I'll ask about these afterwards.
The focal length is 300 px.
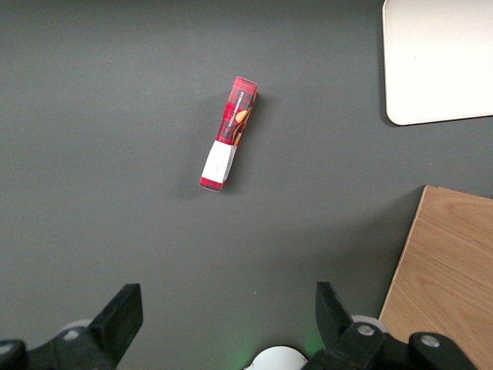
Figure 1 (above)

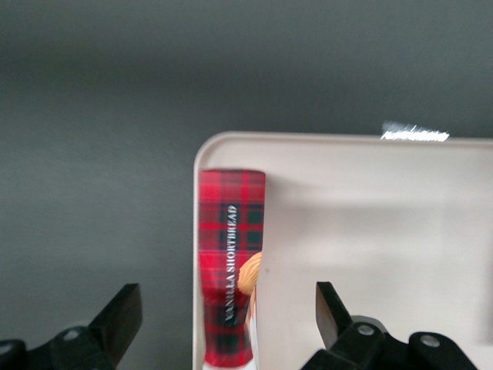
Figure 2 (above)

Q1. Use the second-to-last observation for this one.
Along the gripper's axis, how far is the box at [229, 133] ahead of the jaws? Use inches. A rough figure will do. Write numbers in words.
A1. Sixteen inches.

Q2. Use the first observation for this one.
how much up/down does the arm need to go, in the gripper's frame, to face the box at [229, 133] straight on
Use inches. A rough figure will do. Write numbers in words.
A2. Three inches up.

